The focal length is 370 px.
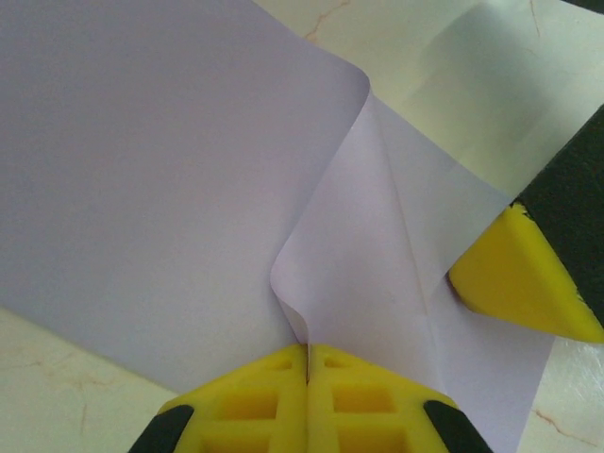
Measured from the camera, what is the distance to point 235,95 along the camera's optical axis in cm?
10.1

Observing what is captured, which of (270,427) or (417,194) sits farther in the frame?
(417,194)

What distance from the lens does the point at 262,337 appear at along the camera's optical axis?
0.096m

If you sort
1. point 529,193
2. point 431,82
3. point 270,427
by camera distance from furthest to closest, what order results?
point 431,82
point 529,193
point 270,427

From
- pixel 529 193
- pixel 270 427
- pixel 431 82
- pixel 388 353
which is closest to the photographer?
pixel 270 427

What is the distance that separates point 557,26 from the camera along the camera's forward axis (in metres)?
0.153

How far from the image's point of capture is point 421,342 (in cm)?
10.8

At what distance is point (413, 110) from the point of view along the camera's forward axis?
12.1 cm

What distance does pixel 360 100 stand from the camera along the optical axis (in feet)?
0.376

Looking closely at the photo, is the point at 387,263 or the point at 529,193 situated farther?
the point at 387,263

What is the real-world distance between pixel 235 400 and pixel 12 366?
0.048m

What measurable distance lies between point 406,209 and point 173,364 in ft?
0.259

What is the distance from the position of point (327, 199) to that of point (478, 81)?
7.7 centimetres

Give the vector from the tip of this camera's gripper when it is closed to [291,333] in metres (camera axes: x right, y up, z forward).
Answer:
(-0.005, 0.006, 0.005)

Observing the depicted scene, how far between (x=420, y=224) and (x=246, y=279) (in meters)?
0.058

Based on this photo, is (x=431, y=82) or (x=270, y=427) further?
(x=431, y=82)

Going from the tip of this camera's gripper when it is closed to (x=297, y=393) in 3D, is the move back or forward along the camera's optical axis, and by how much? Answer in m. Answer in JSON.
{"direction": "back", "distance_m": 0.026}

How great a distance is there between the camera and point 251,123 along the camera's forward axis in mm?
101

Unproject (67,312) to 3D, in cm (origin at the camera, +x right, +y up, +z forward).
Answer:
(-5.2, -1.9, 8.1)

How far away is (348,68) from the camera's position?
11.4cm

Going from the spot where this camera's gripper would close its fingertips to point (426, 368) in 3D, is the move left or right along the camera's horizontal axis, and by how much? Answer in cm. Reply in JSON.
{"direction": "right", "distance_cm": 3.4}

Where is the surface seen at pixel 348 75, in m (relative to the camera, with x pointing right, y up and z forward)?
(0.014, 0.046, 0.114)

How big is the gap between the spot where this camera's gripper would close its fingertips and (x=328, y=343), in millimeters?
8

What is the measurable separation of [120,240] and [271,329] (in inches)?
1.70

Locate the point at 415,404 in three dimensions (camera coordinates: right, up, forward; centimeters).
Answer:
(1.9, -3.0, 6.3)

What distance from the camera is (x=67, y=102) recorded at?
8.6 centimetres

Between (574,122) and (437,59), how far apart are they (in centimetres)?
6.9
